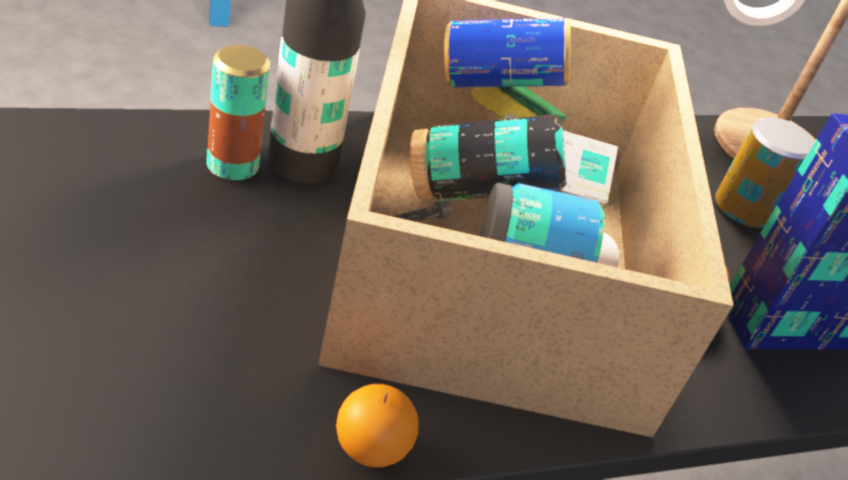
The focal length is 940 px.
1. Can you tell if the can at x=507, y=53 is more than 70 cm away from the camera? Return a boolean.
True
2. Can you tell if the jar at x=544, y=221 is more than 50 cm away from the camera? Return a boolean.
True
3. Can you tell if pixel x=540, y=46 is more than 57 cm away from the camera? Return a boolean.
True
